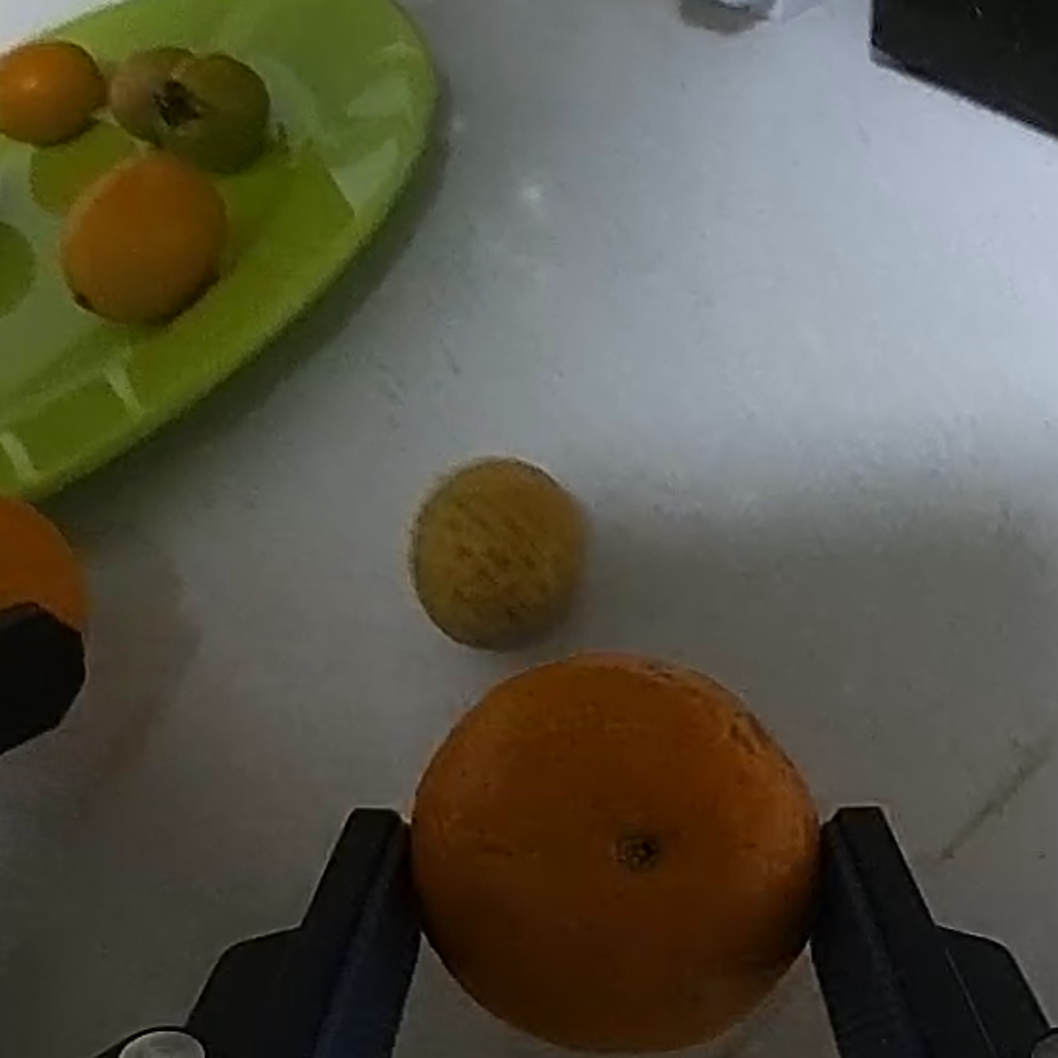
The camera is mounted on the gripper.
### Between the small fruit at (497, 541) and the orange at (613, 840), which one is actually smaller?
the small fruit

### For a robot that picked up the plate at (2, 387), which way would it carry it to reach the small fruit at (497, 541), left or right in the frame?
right

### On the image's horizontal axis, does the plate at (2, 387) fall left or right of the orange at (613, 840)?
left

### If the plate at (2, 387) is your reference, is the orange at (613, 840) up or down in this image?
down

